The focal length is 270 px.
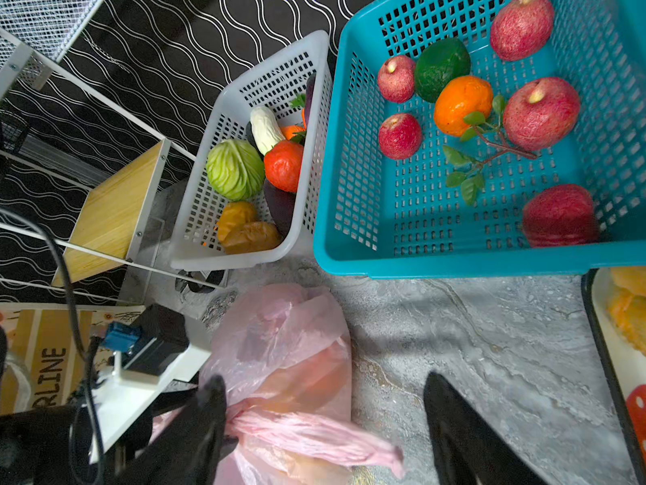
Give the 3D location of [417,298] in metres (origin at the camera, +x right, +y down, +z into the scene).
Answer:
(0.106, 0.058, 0.305)

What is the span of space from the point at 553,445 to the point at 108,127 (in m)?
0.901

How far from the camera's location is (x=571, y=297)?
0.771 ft

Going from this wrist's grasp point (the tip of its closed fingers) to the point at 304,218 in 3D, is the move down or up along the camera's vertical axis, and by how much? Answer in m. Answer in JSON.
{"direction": "up", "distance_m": 0.073}

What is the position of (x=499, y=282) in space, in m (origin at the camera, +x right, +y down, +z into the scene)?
(0.175, 0.037, 0.267)

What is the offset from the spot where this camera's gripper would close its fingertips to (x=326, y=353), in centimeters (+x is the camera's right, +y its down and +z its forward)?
(0.3, 5.8, 18.6)

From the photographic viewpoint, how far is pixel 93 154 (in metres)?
0.715

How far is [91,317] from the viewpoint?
53.2 centimetres

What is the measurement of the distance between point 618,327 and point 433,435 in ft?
0.675

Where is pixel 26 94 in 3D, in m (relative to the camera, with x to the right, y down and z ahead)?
(-0.623, -0.291, 0.565)

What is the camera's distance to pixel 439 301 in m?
0.292

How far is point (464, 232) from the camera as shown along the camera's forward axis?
29.6 centimetres

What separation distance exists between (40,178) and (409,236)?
89.2 cm

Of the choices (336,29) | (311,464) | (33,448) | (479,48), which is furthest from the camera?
(336,29)

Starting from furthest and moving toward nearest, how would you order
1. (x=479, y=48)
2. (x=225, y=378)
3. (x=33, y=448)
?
(x=479, y=48) → (x=225, y=378) → (x=33, y=448)

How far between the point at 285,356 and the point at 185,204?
31.4 centimetres

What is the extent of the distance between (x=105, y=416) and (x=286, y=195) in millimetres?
305

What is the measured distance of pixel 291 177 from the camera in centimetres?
39.7

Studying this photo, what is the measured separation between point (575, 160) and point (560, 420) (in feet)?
0.716

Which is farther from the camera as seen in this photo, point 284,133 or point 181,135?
point 181,135

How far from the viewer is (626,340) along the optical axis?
201 millimetres

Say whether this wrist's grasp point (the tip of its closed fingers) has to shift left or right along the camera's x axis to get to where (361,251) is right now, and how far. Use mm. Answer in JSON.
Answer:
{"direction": "right", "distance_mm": 44}

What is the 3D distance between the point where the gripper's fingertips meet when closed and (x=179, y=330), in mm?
132

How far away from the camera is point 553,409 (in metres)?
0.220

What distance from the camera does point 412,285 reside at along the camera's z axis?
31.3 cm

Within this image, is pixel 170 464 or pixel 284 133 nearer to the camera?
pixel 170 464

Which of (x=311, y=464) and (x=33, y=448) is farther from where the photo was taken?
(x=311, y=464)
